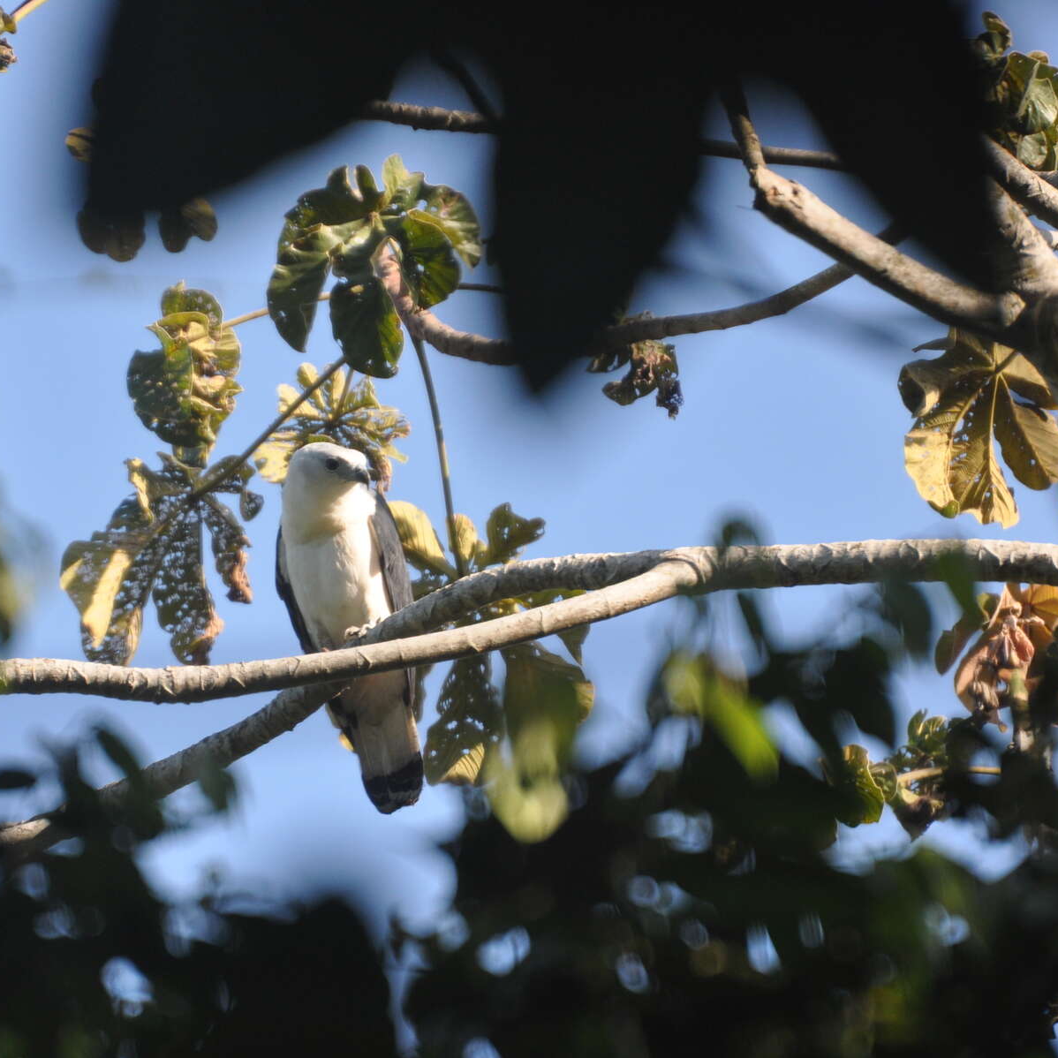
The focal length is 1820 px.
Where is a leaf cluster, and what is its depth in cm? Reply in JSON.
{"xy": [170, 498], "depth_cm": 295.9}
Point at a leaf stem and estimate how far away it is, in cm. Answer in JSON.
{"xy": [441, 453], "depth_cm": 253.5}
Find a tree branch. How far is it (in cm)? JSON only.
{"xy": [500, 630], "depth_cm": 231.5}
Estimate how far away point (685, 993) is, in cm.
120.5
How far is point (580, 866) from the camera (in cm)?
121.7
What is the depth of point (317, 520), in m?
3.82
